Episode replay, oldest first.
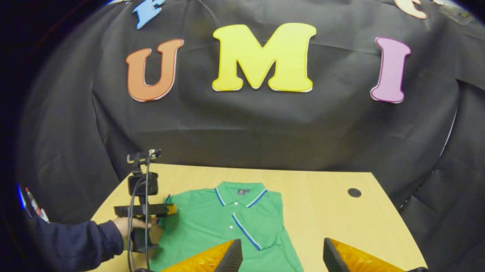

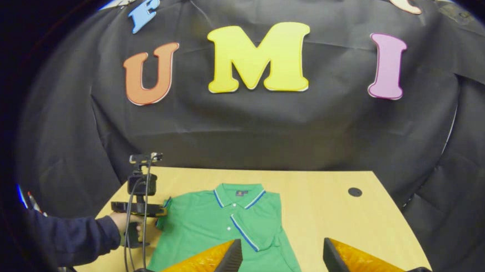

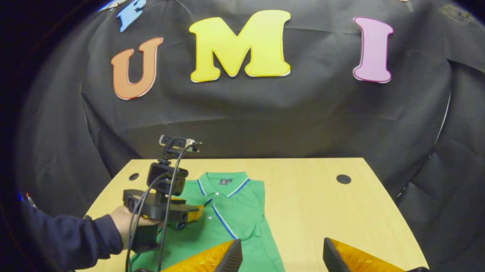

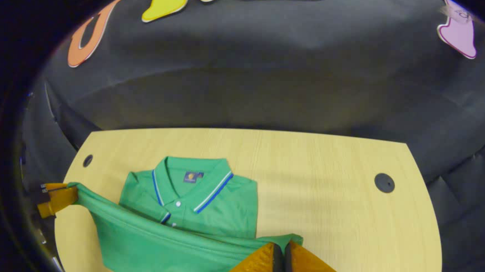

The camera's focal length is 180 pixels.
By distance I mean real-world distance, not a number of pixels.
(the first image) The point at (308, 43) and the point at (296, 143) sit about 438 mm from each other.
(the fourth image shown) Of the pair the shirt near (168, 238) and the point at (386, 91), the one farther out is the point at (386, 91).
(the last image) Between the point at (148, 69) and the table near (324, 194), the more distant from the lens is the point at (148, 69).
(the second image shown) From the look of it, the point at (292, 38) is 527 mm from the camera.
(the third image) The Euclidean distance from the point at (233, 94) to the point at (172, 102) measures 246 mm.
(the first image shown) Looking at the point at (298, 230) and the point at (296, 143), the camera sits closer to the point at (298, 230).
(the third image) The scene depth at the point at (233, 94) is 625 mm.
